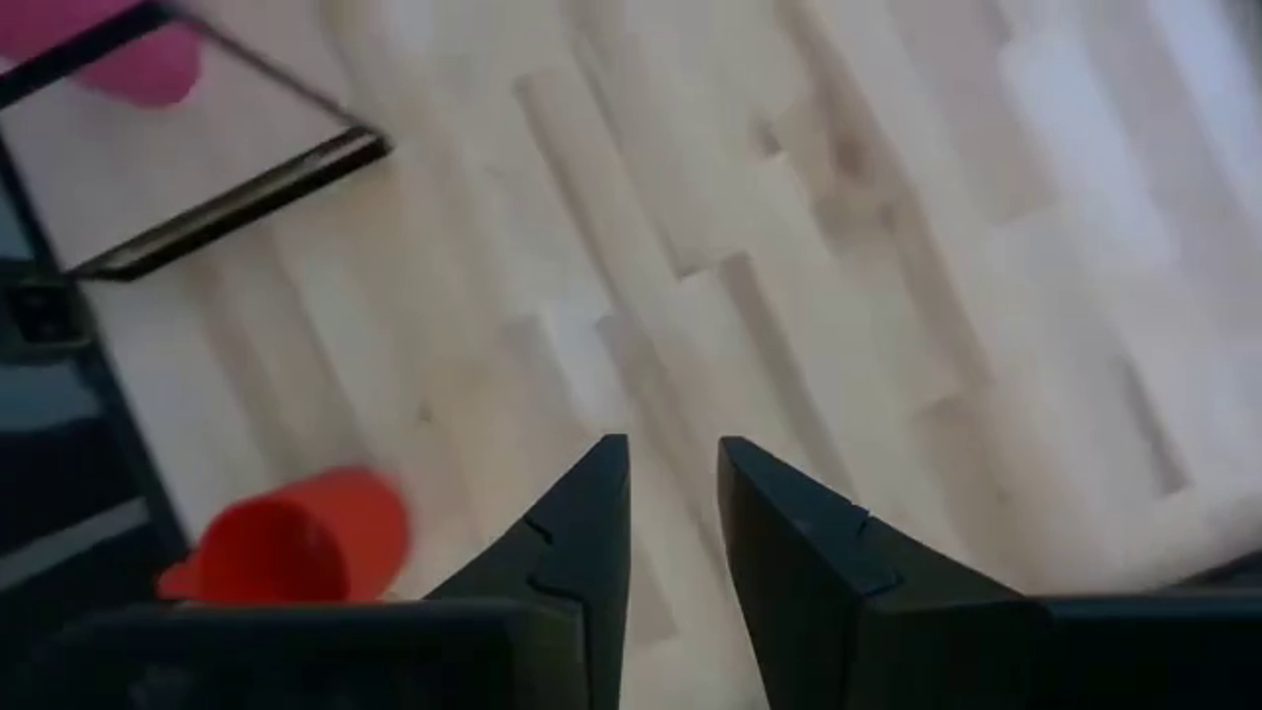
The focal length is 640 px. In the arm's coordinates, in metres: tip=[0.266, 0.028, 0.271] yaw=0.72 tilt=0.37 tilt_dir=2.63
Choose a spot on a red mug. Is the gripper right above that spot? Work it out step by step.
Red mug: at (304, 545)
Spot straight below the gripper: (703, 378)
Gap right in the image ≈ -0.242 m
Gap up in the image ≈ -0.103 m
Image right, in the arm's axes = (cos(yaw), sin(yaw)) = (cos(0.72), sin(0.72)) = (0.752, 0.659)
Image up, in the arm's axes = (-sin(yaw), cos(yaw)) = (-0.659, 0.752)
Move = gap right × image right + gap up × image up = -0.242 × (0.752, 0.659) + (-0.103) × (-0.659, 0.752) = (-0.114, -0.237) m
Goal = tip + move = (0.266, 0.028) + (-0.114, -0.237) = (0.152, -0.209) m
Distance to move = √((-0.114)² + (-0.237)²) = 0.263 m
Lined up (within 0.02 m)? 0.263 ≥ 0.02, so no
